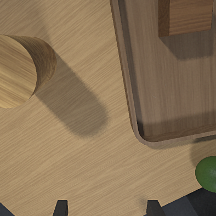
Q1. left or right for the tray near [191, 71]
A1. Right.

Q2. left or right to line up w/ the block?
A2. Right.

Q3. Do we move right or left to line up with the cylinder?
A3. Left.

